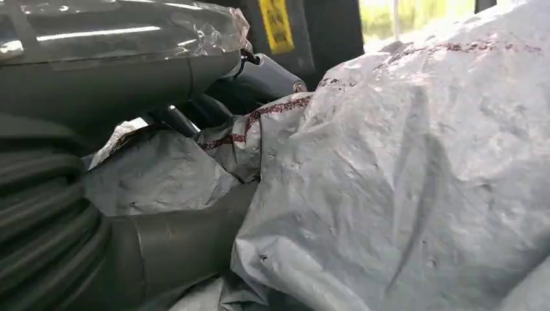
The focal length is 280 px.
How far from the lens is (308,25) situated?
0.851 feet

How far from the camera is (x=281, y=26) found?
258mm

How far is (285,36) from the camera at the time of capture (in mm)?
261

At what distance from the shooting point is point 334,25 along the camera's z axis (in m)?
0.26

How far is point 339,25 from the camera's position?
26.2 centimetres

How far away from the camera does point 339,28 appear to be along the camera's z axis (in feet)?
0.86

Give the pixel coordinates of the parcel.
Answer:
(402,182)
